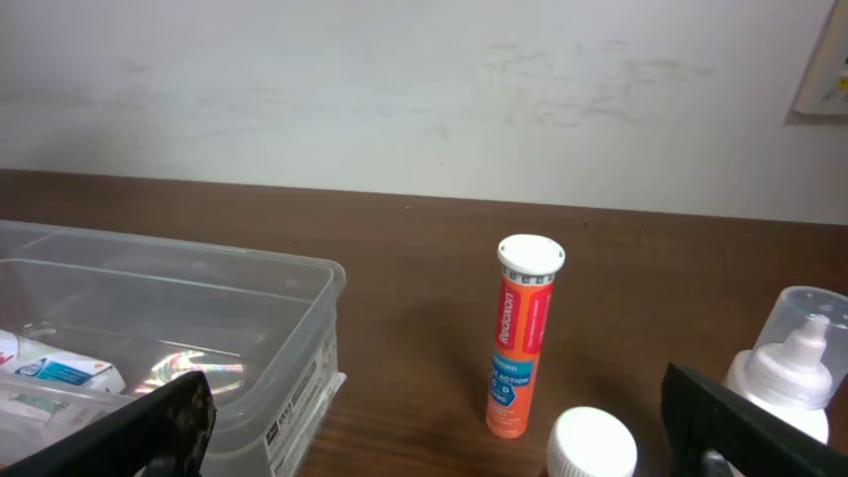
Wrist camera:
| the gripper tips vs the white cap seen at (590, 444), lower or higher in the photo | Higher. |
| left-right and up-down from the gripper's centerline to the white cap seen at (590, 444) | 6.0 cm to the right, 5.8 cm down. |
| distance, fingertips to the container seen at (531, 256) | 14.0 cm. |
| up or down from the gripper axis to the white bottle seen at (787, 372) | Down. |
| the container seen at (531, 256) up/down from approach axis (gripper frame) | 2.9 cm down. |
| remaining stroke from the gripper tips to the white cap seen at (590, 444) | 3.6 cm. |
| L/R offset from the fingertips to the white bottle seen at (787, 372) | 15.6 cm to the right. |
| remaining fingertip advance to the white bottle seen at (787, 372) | 7.0 cm. |
